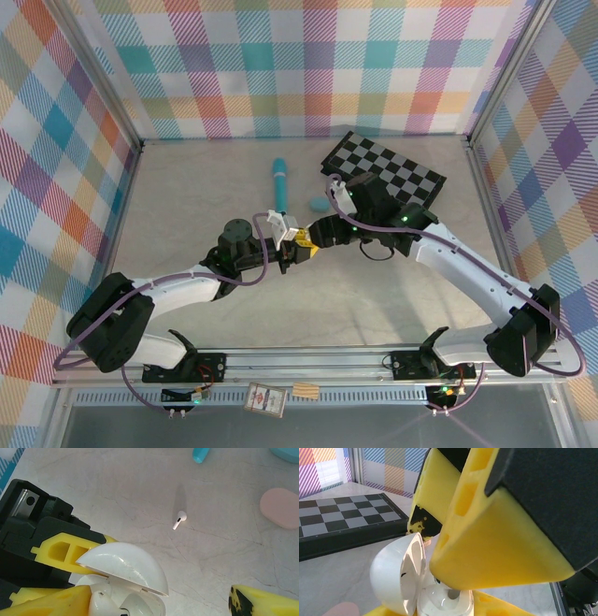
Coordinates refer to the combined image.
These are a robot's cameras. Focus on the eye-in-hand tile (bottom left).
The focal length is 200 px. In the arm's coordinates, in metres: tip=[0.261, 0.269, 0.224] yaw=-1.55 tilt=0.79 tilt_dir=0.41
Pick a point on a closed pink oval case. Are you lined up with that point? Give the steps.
Closed pink oval case: at (285, 507)
Going straight down, the gripper lands at: (160, 595)
Error right in the image: about 0.099 m
Error up in the image: about 0.088 m
Image right, in the arm's axes = (cos(yaw), sin(yaw)) = (cos(-1.55), sin(-1.55)) = (0.021, -1.000)
Image up, in the arm's axes = (-sin(yaw), cos(yaw)) = (1.000, 0.021)
Move = error right * image right + error up * image up = 0.099 * (0.021, -1.000) + 0.088 * (1.000, 0.021) = (0.090, -0.097) m
Goal = tip + move = (0.261, 0.269) + (0.090, -0.097) = (0.351, 0.172) m
Distance to move = sqrt(0.090^2 + (-0.097)^2) = 0.132 m
Lined up (within 0.02 m)? 0.132 >= 0.02, so no
